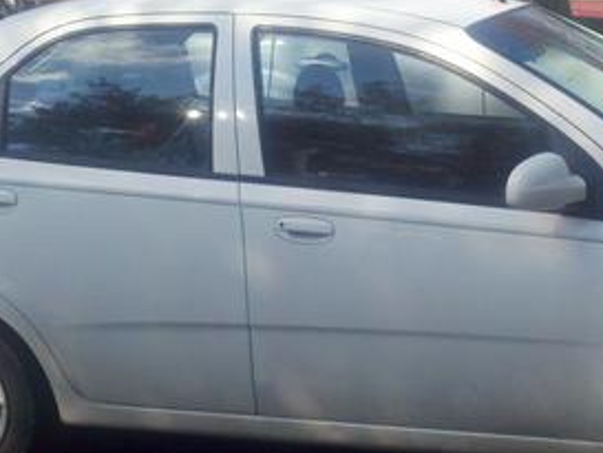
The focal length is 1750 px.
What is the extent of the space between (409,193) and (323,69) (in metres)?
0.55

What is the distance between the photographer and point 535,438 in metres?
5.35

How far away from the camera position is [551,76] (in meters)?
5.55

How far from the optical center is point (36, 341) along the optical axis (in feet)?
19.5

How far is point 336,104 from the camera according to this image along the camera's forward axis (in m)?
5.65

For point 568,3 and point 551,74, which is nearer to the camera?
point 551,74

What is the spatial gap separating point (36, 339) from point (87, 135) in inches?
27.6

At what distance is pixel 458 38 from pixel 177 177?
1.01 metres

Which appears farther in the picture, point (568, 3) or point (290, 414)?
point (568, 3)

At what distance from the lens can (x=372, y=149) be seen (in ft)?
18.2

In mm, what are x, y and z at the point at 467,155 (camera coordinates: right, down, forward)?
(517, -221, 5441)

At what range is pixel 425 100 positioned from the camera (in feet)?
18.2

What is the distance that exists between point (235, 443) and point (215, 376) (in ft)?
2.32

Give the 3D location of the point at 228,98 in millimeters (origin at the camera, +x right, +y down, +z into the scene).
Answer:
(-235, -415, 5708)

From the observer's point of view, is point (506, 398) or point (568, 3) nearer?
point (506, 398)

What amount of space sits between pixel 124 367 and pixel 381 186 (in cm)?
109

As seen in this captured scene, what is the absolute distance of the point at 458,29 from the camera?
5627 mm

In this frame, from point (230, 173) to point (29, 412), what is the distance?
3.69 ft

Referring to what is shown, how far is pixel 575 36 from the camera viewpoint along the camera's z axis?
243 inches

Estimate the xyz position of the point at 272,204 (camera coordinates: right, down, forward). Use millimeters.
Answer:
(-90, -70, 5545)

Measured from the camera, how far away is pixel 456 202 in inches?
211
